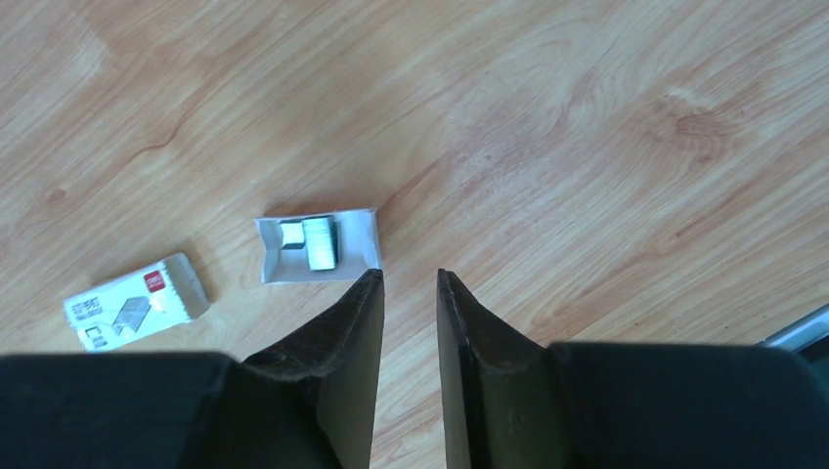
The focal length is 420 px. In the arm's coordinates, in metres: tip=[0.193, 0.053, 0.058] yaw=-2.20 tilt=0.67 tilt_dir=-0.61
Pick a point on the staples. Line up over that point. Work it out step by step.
Staples: at (321, 242)
Where the gripper would land: (401, 248)
Offset right in the picture ≈ -0.034 m
Offset up in the picture ≈ 0.006 m
Picture right, in the arm's axes = (cos(yaw), sin(yaw)) = (cos(-2.20), sin(-2.20)) = (-0.589, -0.808)
Picture up, in the arm's axes = (-sin(yaw), cos(yaw)) = (0.808, -0.589)
Move = offset right × picture right + offset up × picture up = -0.034 × (-0.589, -0.808) + 0.006 × (0.808, -0.589) = (0.025, 0.024) m
New position = tip + move = (0.193, 0.053) + (0.025, 0.024) = (0.218, 0.077) m
Distance to move = √(0.025² + 0.024²) = 0.035 m
Lined up already (within 0.02 m)? 0.035 ≥ 0.02, so no
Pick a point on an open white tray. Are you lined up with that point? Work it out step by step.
Open white tray: at (363, 240)
Where the gripper would land: (401, 248)
Offset right in the picture ≈ -0.016 m
Offset up in the picture ≈ 0.005 m
Picture right, in the arm's axes = (cos(yaw), sin(yaw)) = (cos(-2.20), sin(-2.20)) = (-0.589, -0.808)
Picture up, in the arm's axes = (-sin(yaw), cos(yaw)) = (0.808, -0.589)
Move = offset right × picture right + offset up × picture up = -0.016 × (-0.589, -0.808) + 0.005 × (0.808, -0.589) = (0.013, 0.010) m
New position = tip + move = (0.193, 0.053) + (0.013, 0.010) = (0.206, 0.063) m
Distance to move = √(0.013² + 0.010²) = 0.016 m
Lined up (within 0.02 m)? 0.016 < 0.02, so yes
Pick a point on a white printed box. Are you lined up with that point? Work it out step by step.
White printed box: at (137, 301)
Where the gripper would land: (401, 248)
Offset right in the picture ≈ -0.117 m
Offset up in the picture ≈ -0.019 m
Picture right, in the arm's axes = (cos(yaw), sin(yaw)) = (cos(-2.20), sin(-2.20)) = (-0.589, -0.808)
Picture up, in the arm's axes = (-sin(yaw), cos(yaw)) = (0.808, -0.589)
Move = offset right × picture right + offset up × picture up = -0.117 × (-0.589, -0.808) + (-0.019) × (0.808, -0.589) = (0.054, 0.106) m
New position = tip + move = (0.193, 0.053) + (0.054, 0.106) = (0.247, 0.159) m
Distance to move = √(0.054² + 0.106²) = 0.119 m
Lined up (within 0.02 m)? 0.119 ≥ 0.02, so no
